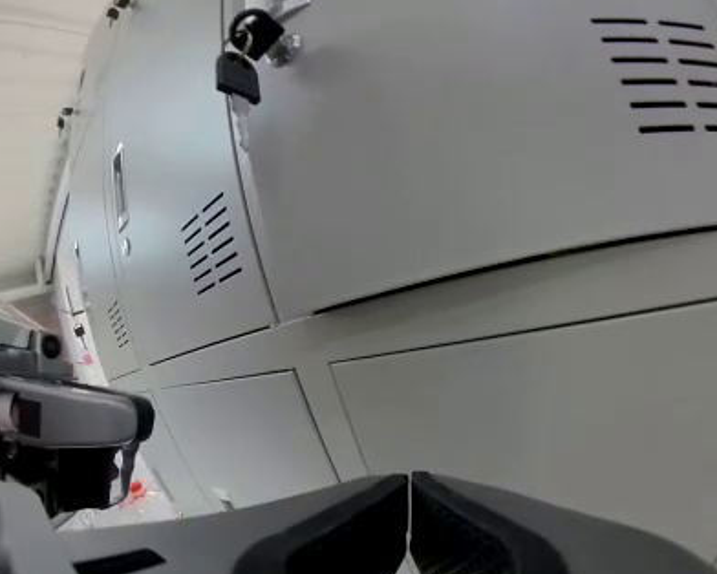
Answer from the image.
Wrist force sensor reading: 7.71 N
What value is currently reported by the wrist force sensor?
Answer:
The wrist force sensor reports 7.71 N.
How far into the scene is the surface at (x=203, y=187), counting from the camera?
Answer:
around 20.2 cm
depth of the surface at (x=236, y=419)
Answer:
around 22.4 cm
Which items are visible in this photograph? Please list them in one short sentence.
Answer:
The photograph shows grey lockers, keys hanging from locks, black gripper jaws and part of some grey and black equipment.
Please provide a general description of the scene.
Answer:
The view is tilted and looks along a row of grey cabinets whose doors have slotted openings, with keys hanging from some of the locks. Dark gripper jaws meet at the bottom edge, and grey and black equipment is visible at the lower left. A pale surface fills the upper left corner.
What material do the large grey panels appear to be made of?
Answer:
Painted metal, apparently
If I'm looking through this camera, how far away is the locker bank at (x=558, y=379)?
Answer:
around 9.9 cm
